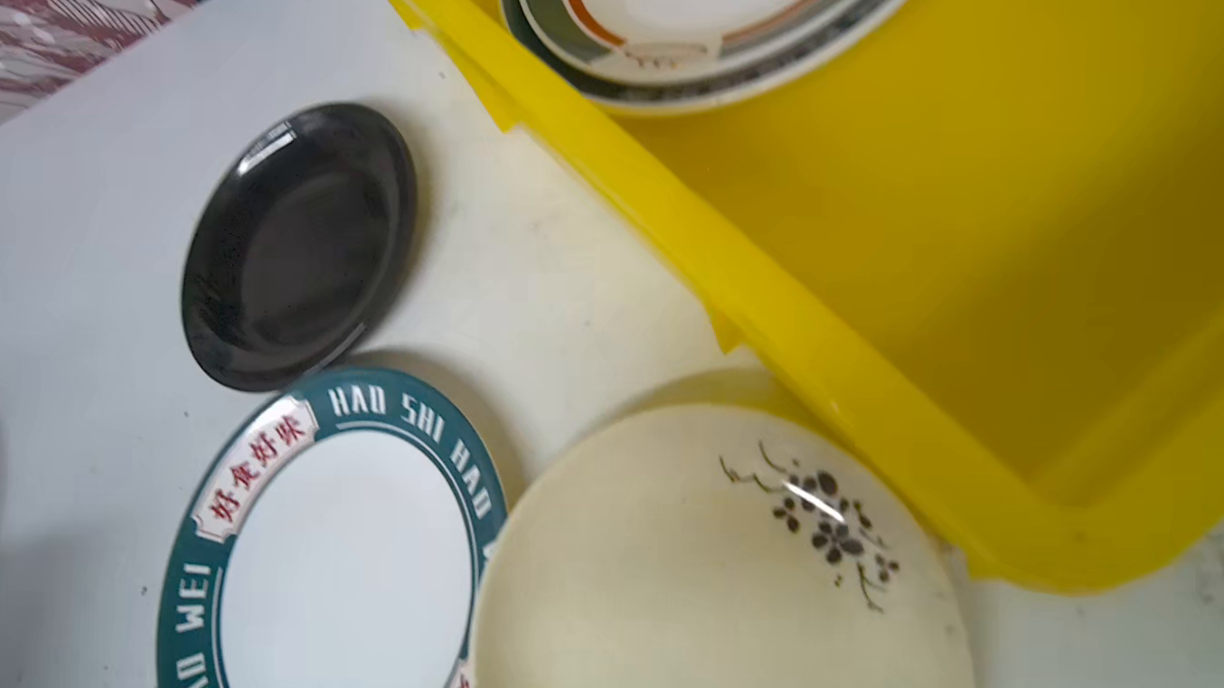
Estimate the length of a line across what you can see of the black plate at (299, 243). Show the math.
True size ≈ 14.8 cm
Edge pixels: (219, 382), (382, 114)
Apparent size = √((382 - 219)² + (382 - 114)²) = 314 px
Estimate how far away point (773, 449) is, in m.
0.20
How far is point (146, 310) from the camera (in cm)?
36.7
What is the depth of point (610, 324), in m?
0.25
